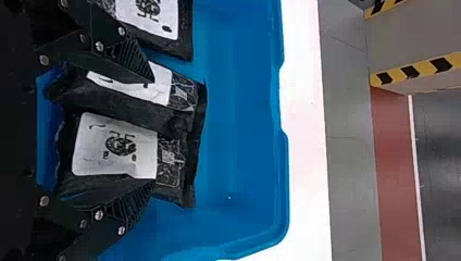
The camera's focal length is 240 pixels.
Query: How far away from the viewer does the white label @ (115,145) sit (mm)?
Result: About 198 mm
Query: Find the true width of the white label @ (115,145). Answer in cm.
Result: About 4.5 cm
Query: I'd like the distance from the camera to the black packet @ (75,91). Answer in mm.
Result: About 179 mm
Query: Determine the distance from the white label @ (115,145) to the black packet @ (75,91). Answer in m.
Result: About 0.051 m
